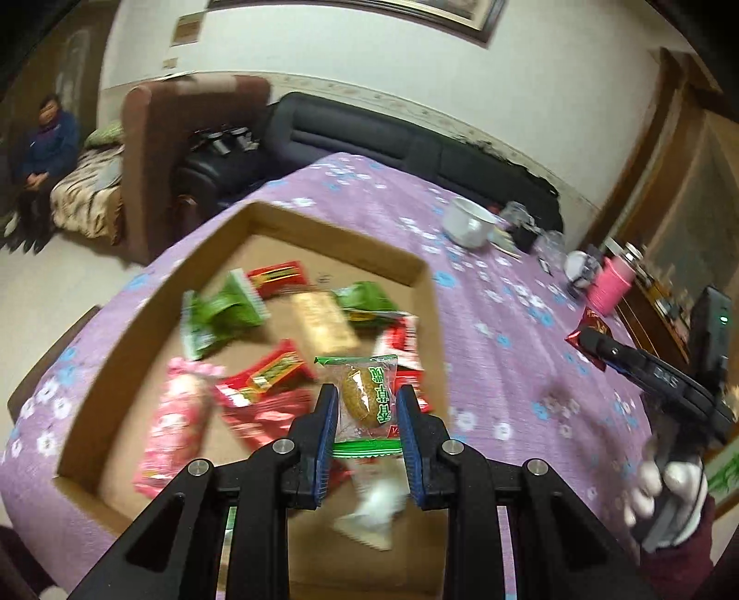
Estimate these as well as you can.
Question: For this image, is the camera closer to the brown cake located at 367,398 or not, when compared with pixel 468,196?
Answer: yes

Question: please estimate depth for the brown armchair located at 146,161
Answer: 0.753 metres

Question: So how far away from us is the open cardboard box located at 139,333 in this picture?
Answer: 0.141 metres

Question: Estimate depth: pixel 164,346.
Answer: 0.165 metres

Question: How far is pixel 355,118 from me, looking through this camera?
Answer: 1.237 metres

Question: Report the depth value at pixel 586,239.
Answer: 1.345 metres

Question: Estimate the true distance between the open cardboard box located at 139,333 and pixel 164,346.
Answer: 0.027 metres

